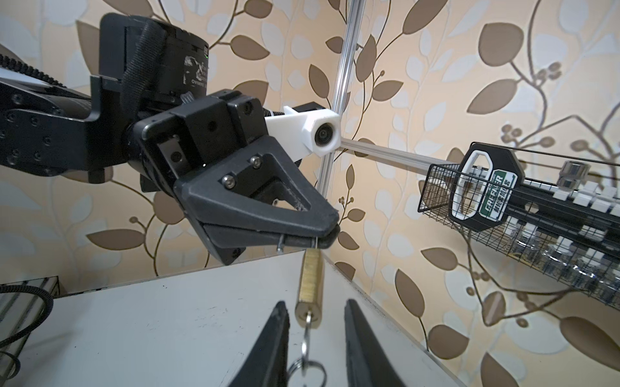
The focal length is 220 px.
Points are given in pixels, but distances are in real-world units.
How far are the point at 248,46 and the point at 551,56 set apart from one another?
2.199 ft

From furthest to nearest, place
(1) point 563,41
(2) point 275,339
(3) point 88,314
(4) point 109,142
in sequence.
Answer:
(3) point 88,314 → (1) point 563,41 → (4) point 109,142 → (2) point 275,339

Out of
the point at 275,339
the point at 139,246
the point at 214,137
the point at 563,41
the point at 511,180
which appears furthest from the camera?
the point at 139,246

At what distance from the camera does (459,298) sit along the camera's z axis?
498mm

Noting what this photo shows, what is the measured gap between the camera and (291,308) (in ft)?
1.86

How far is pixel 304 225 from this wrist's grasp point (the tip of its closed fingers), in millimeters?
36

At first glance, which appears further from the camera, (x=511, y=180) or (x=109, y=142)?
(x=511, y=180)

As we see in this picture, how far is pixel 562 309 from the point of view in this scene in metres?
0.38

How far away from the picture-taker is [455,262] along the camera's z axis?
0.51 meters

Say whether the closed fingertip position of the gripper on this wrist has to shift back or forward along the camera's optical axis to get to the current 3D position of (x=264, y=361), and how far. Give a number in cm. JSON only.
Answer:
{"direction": "back", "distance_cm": 3.2}

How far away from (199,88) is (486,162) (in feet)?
1.32

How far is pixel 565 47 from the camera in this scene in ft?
1.24

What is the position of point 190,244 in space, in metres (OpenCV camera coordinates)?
(-0.391, 0.161, 0.665)

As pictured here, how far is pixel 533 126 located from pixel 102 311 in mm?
934

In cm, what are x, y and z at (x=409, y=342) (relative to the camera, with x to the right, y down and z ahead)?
(22.9, 36.0, 54.1)

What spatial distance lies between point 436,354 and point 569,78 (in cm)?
60.3

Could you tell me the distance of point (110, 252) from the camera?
0.56 meters

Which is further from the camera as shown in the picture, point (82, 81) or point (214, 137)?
point (82, 81)

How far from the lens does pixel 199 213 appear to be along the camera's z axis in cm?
11.9

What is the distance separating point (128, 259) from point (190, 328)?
28.4cm

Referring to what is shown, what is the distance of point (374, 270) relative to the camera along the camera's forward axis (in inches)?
27.05

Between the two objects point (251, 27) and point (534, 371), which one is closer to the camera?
point (534, 371)

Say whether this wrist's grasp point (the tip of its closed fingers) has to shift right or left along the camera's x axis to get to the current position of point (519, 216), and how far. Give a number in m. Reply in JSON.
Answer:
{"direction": "right", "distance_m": 0.288}

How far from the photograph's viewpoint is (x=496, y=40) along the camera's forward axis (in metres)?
0.46

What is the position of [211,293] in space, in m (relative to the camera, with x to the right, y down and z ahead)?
(-0.274, 0.256, 0.560)

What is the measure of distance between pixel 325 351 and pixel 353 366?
500mm

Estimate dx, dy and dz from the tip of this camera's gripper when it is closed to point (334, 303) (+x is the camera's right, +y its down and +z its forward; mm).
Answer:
(48, 257, 520)
